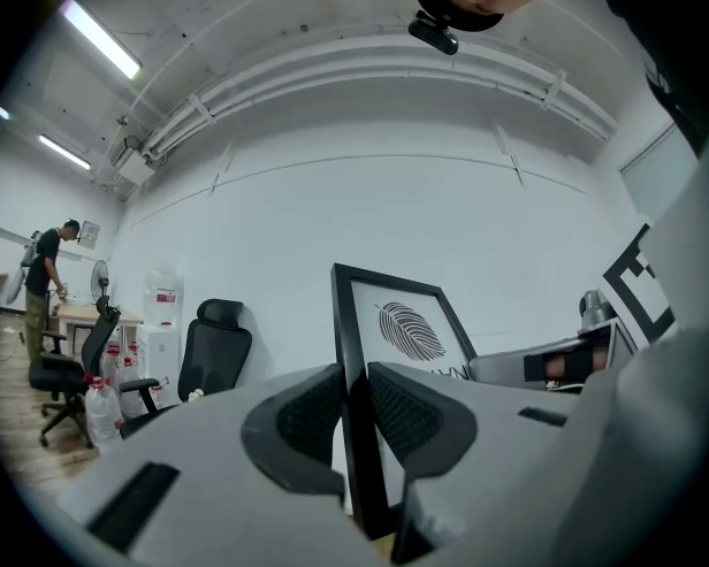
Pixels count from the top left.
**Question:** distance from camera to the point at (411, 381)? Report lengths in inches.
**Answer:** about 3.1 in

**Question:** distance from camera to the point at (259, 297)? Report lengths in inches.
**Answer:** about 38.1 in

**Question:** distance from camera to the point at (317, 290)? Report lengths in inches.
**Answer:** about 36.2 in

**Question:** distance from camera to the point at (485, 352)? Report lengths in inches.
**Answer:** about 28.8 in

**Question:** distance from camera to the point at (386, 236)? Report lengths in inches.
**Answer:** about 35.8 in

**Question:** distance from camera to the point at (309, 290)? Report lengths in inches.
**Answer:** about 36.5 in

